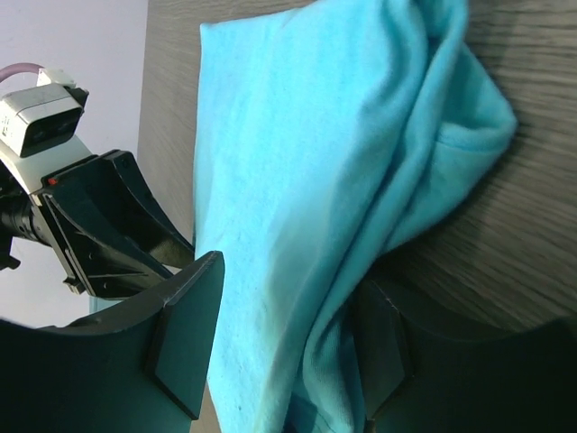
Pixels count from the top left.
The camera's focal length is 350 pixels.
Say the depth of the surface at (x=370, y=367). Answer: 10.4cm
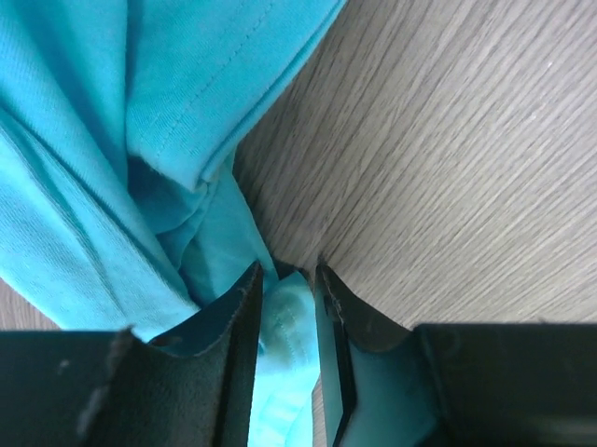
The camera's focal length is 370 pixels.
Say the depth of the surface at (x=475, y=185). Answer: 11.6cm
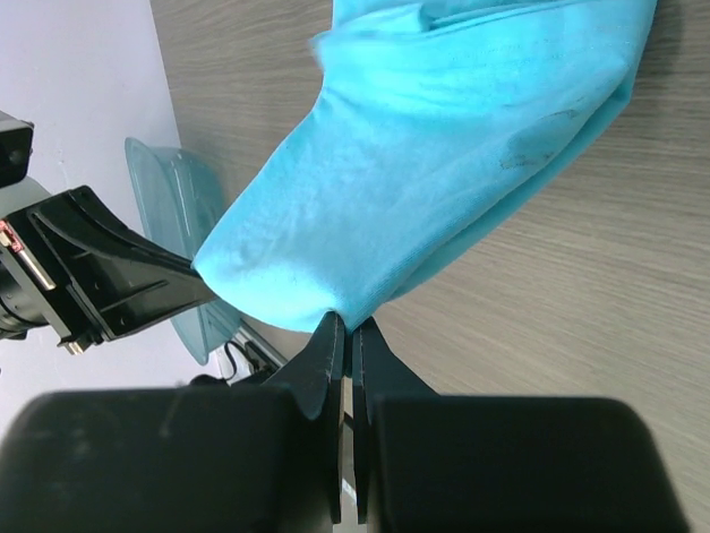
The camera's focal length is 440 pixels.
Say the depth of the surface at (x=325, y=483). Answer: 6.2cm
